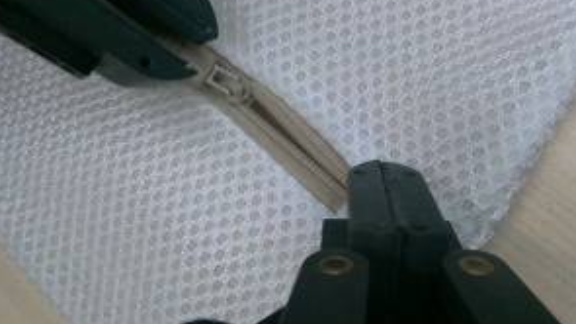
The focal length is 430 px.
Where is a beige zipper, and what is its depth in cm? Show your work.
Location: (246, 100)
Edges: (248, 136), (281, 100)
Apparent size = √((281 - 248)² + (136 - 100)²) = 49 px
Real size ≈ 1.4 cm
Depth = focal length · real size / apparent size = 430 · 1.4 / 49 = 12.3 cm
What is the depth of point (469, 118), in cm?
11.0
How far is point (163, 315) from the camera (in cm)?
11.6
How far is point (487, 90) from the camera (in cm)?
11.0
